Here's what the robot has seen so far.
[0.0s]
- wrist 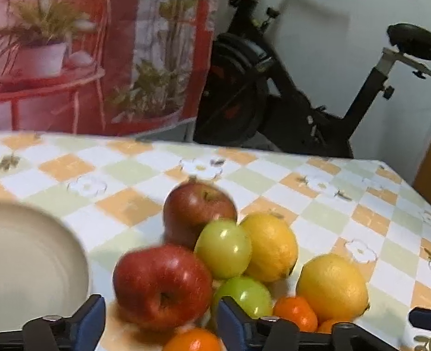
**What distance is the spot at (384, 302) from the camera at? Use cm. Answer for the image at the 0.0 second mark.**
27.6 cm

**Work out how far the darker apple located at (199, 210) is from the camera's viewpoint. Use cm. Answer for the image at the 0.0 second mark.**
26.1 cm

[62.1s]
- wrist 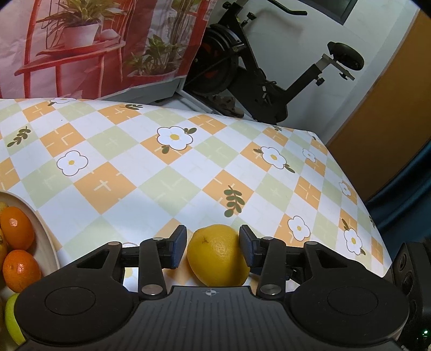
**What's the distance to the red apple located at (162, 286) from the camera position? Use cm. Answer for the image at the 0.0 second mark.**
19.0 cm

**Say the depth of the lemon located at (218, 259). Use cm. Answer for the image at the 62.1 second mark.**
13.3 cm

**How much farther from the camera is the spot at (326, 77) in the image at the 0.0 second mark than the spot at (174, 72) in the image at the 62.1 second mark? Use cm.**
42.4 cm

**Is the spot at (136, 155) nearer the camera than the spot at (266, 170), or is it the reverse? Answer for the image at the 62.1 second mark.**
The spot at (136, 155)

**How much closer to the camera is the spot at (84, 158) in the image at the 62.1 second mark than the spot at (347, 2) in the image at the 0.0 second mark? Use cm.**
101.4 cm

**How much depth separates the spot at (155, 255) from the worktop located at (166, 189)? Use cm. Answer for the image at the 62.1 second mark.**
13.3 cm

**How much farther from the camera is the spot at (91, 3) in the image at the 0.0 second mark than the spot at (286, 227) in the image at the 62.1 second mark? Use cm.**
51.2 cm

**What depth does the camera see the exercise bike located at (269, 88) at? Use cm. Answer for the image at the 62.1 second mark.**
83.4 cm

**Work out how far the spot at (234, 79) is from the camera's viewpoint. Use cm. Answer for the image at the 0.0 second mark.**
129.9 cm

